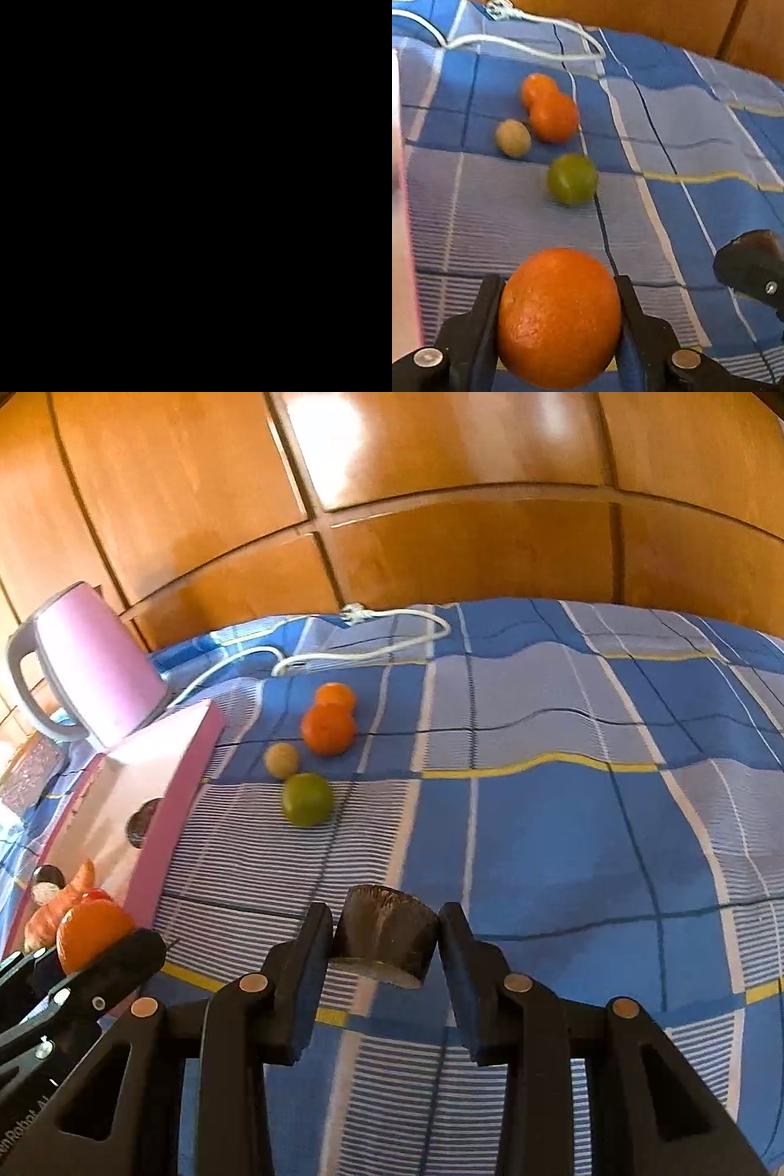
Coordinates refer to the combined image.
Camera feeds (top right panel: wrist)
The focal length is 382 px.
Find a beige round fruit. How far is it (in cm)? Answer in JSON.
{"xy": [513, 138], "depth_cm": 26.7}
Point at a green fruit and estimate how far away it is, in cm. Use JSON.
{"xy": [572, 179], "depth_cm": 23.5}
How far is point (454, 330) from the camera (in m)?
0.092
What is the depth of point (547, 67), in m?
0.381
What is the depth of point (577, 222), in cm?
23.7
